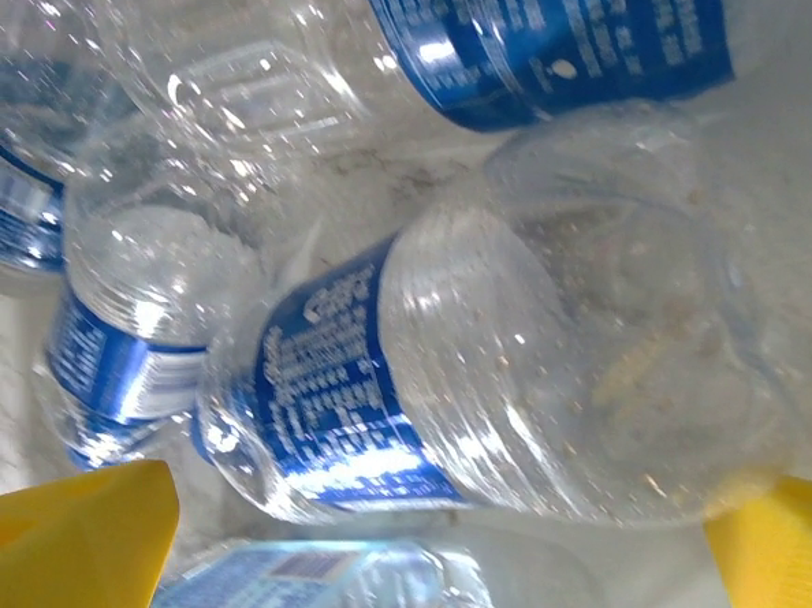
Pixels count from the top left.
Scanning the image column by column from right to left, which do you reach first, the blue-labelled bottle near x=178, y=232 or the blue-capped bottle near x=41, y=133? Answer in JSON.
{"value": "the blue-labelled bottle"}
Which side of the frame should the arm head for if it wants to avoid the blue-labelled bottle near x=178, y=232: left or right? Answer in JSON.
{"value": "right"}
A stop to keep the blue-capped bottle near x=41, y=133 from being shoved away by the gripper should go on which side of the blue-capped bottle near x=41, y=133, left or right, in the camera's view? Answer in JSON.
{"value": "left"}
